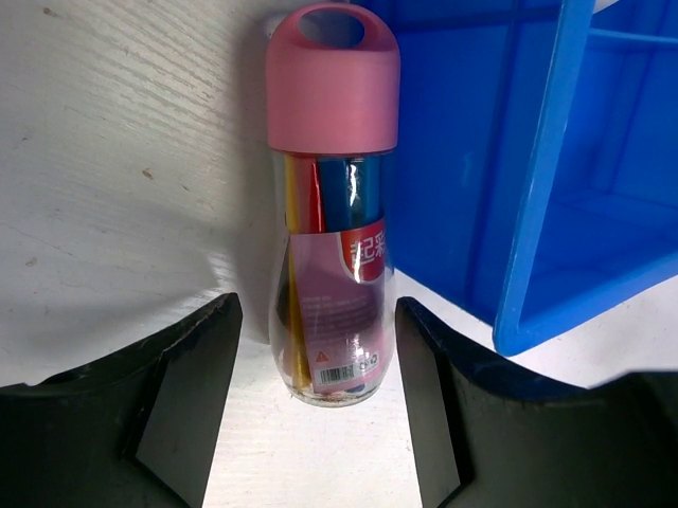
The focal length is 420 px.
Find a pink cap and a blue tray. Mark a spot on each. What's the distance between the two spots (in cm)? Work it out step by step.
Pink cap: pixel (331, 95), depth ≈ 11.3 cm
Blue tray: pixel (533, 180), depth ≈ 9.7 cm
Offset in the image plane ≈ 5.4 cm
Depth offset = 11.3 - 9.7 = 1.6 cm
Total distance = √(offset in the image plane² + depth offset²) = √(5.4² + 1.6²) = 5.6 cm
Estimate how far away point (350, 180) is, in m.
0.121
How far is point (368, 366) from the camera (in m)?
0.146
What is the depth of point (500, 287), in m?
0.110
